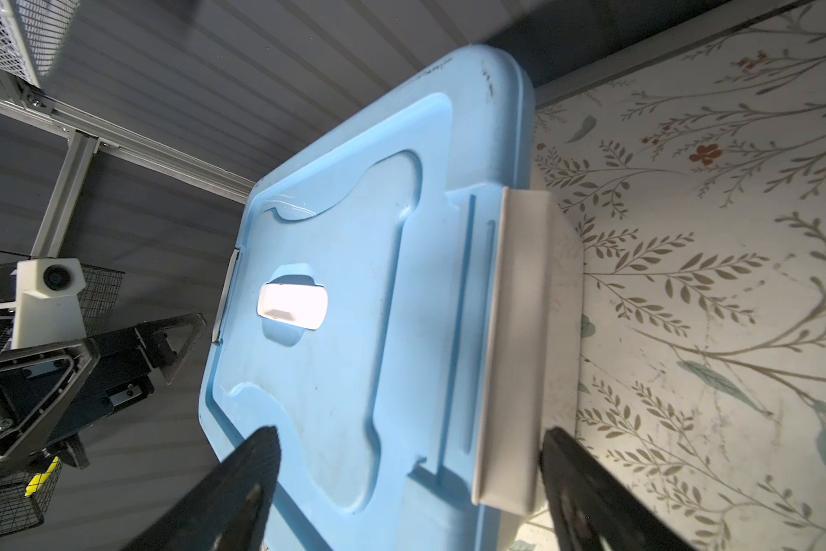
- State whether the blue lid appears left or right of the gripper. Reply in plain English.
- To grasp the blue lid, the jaws have to slide left.
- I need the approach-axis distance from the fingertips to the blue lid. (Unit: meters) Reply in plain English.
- For the fingertips to be even with the blue lid, the arm must advance 0.09 meters.
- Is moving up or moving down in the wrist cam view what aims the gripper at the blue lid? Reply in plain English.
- In the wrist camera frame, the gripper points at the blue lid by going up.
